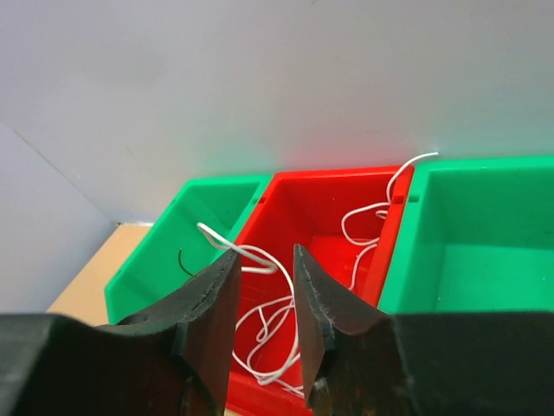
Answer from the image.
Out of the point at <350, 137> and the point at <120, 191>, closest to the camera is the point at <350, 137>.
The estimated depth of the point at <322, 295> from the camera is 9.1 cm.
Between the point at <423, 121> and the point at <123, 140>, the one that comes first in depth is the point at <423, 121>.
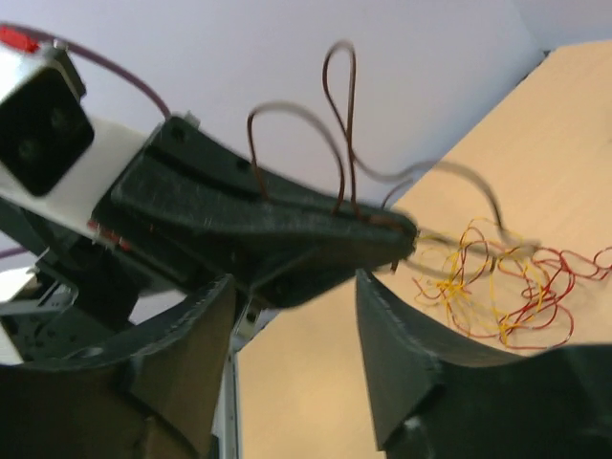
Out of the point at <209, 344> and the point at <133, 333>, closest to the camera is the point at <133, 333>.
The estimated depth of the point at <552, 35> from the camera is 57.3 cm.
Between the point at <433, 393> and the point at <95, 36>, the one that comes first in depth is the point at <433, 393>.
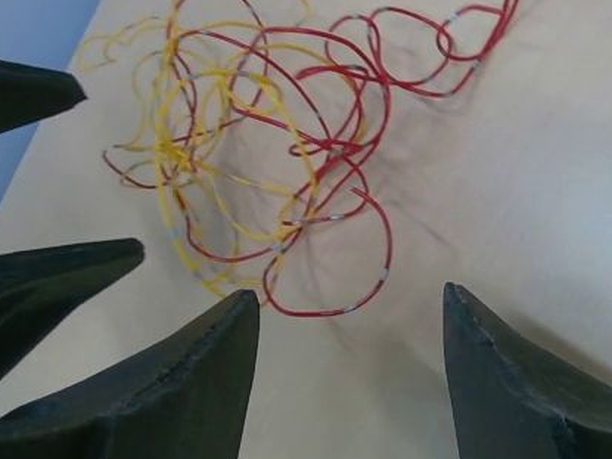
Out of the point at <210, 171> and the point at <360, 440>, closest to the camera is the point at <360, 440>.
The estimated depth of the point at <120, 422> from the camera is 7.1 cm.
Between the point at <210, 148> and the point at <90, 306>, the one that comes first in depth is the point at <210, 148>.
